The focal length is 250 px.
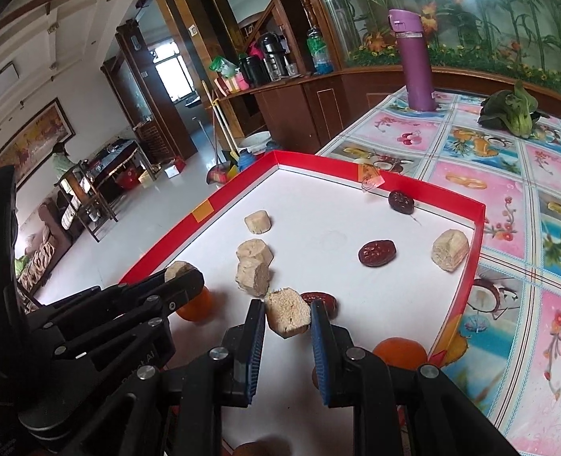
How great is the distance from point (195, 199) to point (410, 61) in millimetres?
2105

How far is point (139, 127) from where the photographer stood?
3.596m

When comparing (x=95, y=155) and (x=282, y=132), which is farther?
(x=95, y=155)

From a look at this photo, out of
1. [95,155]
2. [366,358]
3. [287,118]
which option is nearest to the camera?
[366,358]

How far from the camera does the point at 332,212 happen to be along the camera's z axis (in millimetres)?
237

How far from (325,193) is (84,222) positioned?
3.516m

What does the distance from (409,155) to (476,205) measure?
153 millimetres

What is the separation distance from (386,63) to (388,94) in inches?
7.36

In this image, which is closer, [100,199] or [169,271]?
[169,271]

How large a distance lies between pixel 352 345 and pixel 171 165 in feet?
11.292

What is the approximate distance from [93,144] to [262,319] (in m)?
5.003

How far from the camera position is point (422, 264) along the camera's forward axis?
165mm

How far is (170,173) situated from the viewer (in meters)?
3.012

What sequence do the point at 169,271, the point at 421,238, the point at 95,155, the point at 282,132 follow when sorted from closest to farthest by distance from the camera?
1. the point at 169,271
2. the point at 421,238
3. the point at 282,132
4. the point at 95,155

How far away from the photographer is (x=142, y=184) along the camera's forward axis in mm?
3379

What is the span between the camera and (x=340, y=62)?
1172 millimetres

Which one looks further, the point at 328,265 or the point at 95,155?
the point at 95,155

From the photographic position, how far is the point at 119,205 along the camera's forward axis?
3120mm

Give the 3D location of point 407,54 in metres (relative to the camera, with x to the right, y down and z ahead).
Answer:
(0.239, -0.342, 0.339)

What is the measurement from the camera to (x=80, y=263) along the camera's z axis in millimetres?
2253

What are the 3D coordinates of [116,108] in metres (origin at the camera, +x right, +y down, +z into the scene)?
(-3.140, -2.334, 3.503)

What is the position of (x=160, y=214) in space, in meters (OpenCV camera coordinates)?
(-1.201, -0.144, 2.245)

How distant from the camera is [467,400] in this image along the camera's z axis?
0.139 feet
